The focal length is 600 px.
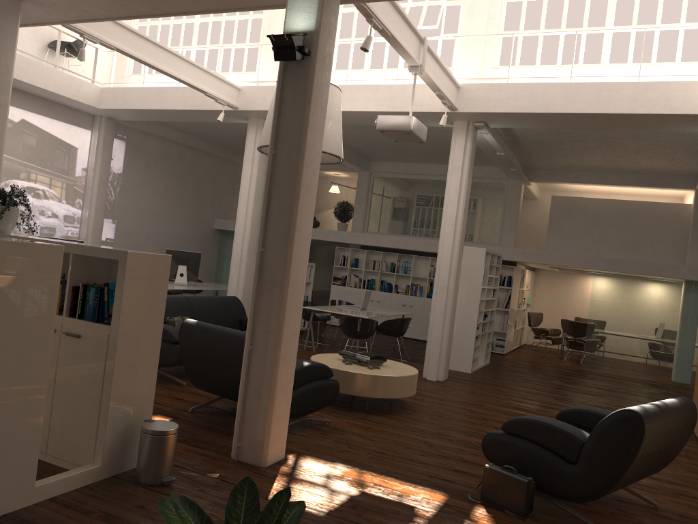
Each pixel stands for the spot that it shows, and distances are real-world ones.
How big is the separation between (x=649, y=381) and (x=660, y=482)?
30.1 feet

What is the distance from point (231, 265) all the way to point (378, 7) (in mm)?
7633

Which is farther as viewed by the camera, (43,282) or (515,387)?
(515,387)

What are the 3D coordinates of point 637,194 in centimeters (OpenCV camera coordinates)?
(921, -216, 1929)

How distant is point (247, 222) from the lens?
1352cm

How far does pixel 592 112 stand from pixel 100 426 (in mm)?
8735

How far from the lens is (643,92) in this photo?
9.69 m

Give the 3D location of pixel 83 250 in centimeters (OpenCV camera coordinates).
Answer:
(-229, -10, 522)

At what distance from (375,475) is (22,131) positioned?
39.9ft

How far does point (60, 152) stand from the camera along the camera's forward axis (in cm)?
1478

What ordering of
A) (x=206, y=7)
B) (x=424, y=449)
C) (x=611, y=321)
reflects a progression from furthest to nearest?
(x=611, y=321) → (x=206, y=7) → (x=424, y=449)

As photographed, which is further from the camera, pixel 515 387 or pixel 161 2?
pixel 515 387

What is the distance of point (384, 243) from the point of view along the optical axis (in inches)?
709

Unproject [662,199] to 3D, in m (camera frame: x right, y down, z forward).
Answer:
(10.07, -2.00, 19.39)

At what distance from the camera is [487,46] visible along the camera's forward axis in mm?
11871

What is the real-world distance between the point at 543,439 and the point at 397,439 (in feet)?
7.23

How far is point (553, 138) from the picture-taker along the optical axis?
13.5 m

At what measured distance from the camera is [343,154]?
687 inches

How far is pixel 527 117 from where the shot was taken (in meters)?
10.8

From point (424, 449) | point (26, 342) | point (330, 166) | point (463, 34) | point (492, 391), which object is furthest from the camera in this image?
point (330, 166)

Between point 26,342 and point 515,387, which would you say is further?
point 515,387

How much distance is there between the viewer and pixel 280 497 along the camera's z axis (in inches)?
115

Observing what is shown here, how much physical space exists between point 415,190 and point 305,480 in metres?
14.1
